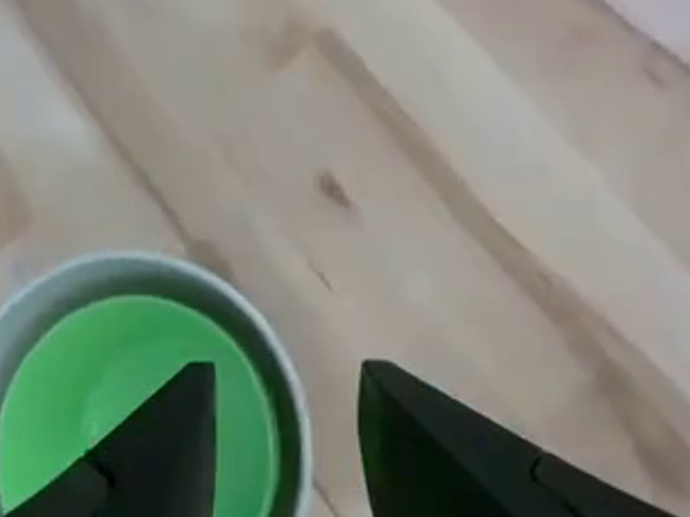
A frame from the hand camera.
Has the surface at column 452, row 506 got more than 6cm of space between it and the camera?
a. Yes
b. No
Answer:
a
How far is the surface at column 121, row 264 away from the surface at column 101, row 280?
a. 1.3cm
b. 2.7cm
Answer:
a
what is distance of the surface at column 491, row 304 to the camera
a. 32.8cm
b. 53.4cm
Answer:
a
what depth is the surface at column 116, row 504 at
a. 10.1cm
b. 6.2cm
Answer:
b
